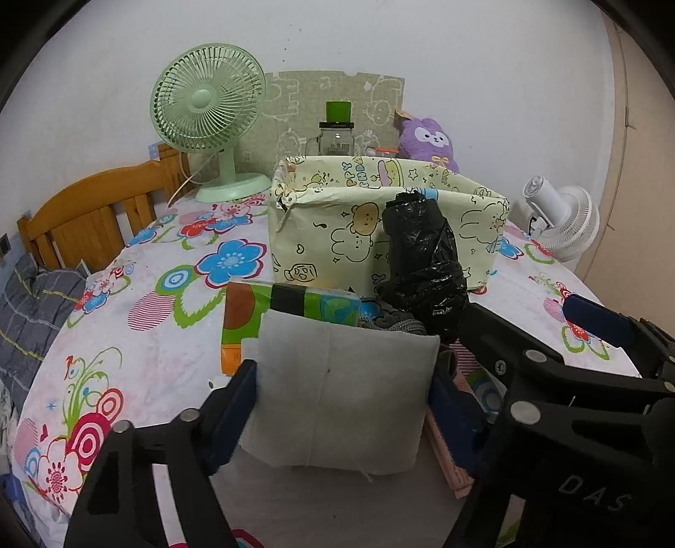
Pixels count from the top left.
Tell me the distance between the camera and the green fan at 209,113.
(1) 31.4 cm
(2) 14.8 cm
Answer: 1
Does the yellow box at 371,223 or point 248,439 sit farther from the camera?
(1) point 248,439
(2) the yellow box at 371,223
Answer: 2
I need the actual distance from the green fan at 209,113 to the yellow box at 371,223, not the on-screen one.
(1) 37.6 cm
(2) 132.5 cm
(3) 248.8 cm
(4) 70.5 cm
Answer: 1
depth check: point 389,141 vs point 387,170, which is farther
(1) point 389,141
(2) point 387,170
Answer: 1
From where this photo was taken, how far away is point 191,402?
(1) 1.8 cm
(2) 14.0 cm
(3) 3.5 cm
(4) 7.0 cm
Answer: 2
